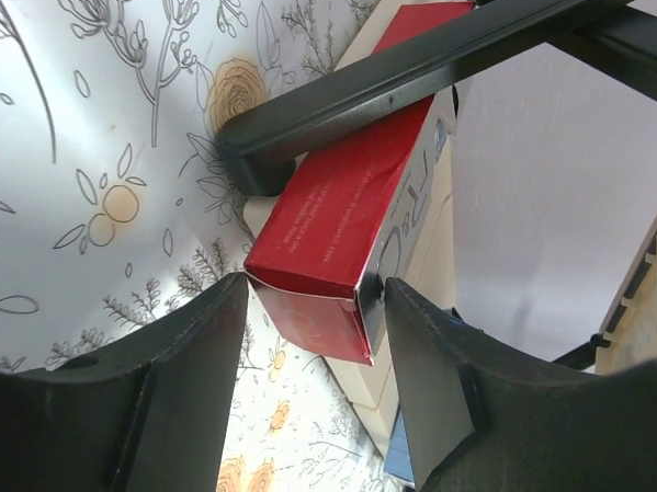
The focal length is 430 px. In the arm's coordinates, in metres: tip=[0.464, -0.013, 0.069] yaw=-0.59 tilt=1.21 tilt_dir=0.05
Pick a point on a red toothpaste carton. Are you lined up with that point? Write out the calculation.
Red toothpaste carton: at (340, 233)
Where the gripper would land if it went straight down: (314, 284)
Error right in the picture ≈ -0.003 m
Error up in the picture ≈ 0.021 m
Picture right, in the arm's axes = (cos(yaw), sin(yaw)) = (cos(-0.59), sin(-0.59)) = (0.831, -0.556)
Picture up, in the arm's axes = (-sin(yaw), cos(yaw)) = (0.556, 0.831)
Move = error right · picture right + error up · picture up = -0.003 · (0.831, -0.556) + 0.021 · (0.556, 0.831) = (0.009, 0.019) m
Target = tip + move = (0.464, -0.013) + (0.009, 0.019) = (0.473, 0.006) m
Length of the move = √(0.009² + 0.019²) = 0.021 m
Lined up (within 0.02 m)? 0.021 ≥ 0.02, so no
